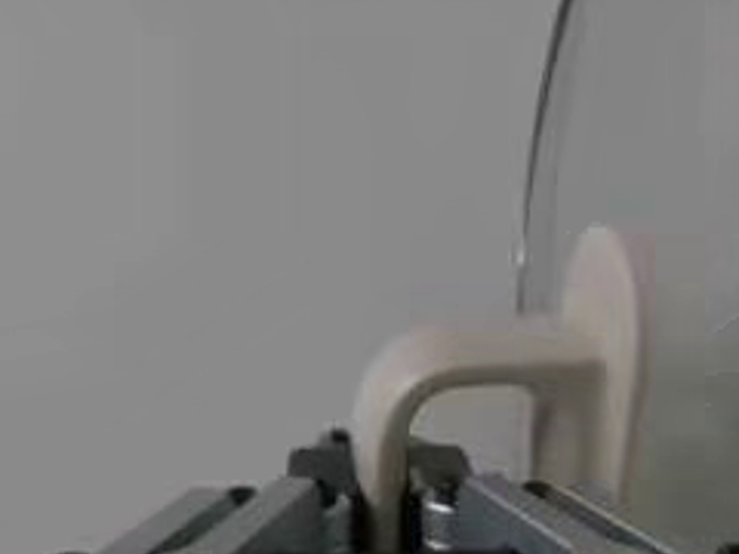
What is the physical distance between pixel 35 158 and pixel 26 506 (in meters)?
0.261

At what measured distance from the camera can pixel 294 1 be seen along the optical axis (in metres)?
0.600

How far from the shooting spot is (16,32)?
60.2 centimetres

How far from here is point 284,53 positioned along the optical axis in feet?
2.008

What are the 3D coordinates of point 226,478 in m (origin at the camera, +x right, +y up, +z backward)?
(-0.103, -0.142, -0.723)

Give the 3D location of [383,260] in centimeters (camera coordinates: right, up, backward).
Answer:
(0.8, 1.2, -66.2)

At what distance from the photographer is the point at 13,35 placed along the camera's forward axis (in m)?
0.603

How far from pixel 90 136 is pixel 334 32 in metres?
0.167

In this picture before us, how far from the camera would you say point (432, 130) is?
2.070ft

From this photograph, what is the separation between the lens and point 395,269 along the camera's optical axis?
2.183 ft

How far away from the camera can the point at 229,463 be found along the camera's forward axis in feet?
2.354

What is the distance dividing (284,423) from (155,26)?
11.09 inches

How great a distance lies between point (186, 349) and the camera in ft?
2.246

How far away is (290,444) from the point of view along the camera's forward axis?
71.4cm

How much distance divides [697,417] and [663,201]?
156mm

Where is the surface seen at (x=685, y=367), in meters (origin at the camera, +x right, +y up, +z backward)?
(0.211, -0.060, -0.694)
